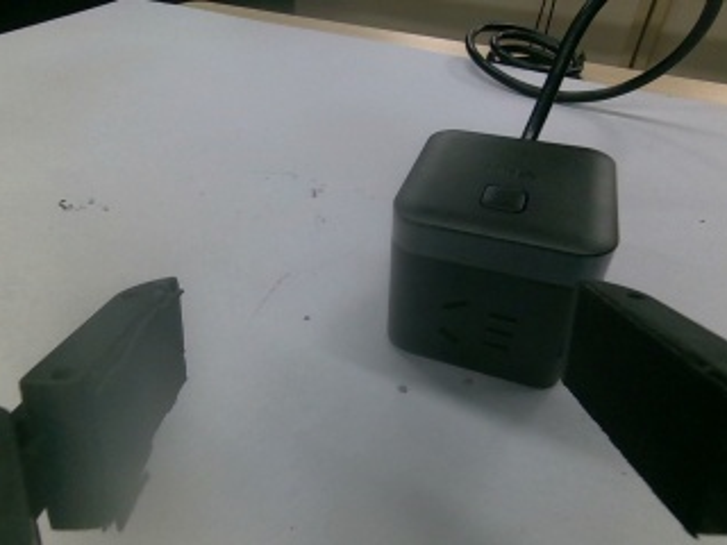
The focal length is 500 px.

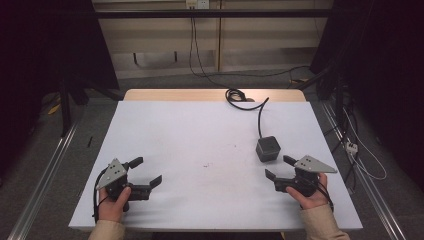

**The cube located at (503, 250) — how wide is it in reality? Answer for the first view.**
0.055m

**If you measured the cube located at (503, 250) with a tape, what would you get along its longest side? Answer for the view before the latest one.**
0.079m

